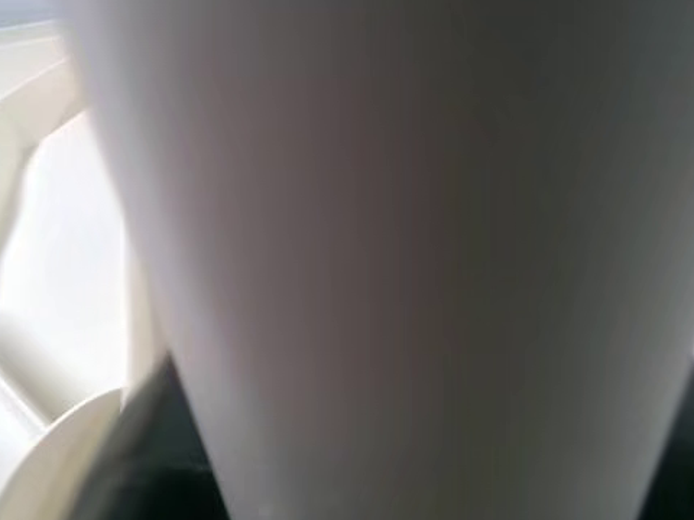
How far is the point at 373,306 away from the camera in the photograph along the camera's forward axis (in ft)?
0.185

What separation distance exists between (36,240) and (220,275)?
201 millimetres

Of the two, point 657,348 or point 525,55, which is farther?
point 657,348

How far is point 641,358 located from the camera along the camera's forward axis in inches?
2.68

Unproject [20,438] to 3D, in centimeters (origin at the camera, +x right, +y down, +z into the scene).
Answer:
(-8.7, 4.8, 15.8)

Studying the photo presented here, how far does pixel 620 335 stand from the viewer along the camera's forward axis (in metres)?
0.064

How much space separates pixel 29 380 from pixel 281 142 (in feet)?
0.520

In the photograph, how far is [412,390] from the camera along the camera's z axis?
5.9 cm

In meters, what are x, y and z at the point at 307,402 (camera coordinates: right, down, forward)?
(-0.004, 0.015, 0.064)

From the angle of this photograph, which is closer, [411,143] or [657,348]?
[411,143]

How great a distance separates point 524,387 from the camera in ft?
0.196

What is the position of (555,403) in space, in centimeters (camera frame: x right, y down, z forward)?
(2.2, 1.5, 6.1)

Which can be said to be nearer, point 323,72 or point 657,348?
point 323,72

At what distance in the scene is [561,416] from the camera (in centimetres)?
6.2

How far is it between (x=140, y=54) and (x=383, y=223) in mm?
31

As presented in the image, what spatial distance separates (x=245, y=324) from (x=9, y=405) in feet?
0.458

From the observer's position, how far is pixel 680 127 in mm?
59

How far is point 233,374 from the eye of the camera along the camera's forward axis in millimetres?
67

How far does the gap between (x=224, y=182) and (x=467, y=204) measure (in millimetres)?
23

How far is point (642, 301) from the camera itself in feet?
0.215

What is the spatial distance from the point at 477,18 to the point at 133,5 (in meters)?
0.035
